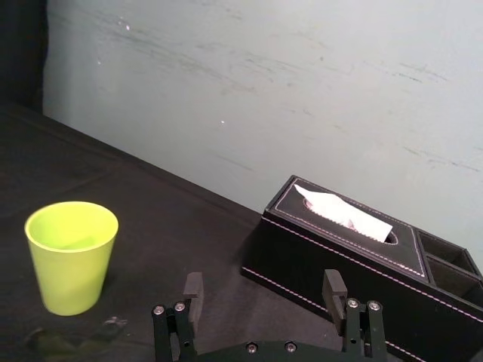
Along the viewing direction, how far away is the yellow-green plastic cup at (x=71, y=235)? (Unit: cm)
26.3

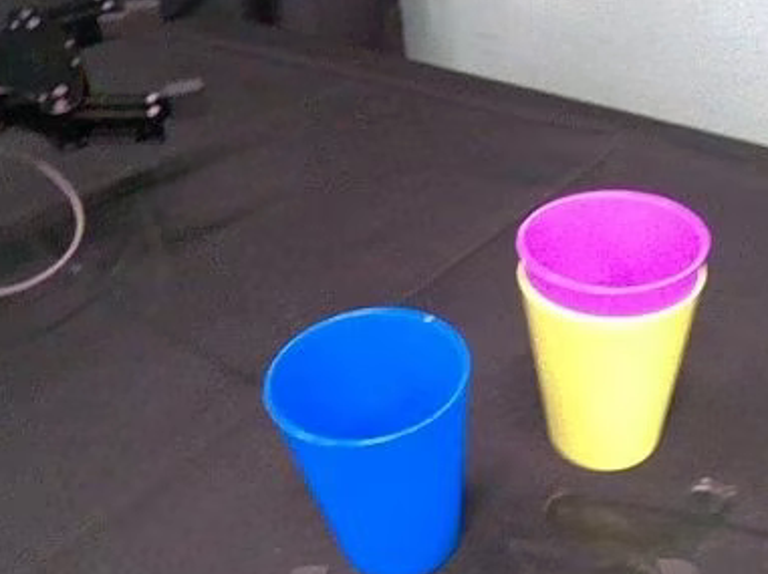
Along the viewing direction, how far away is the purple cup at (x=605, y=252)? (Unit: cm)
30.4

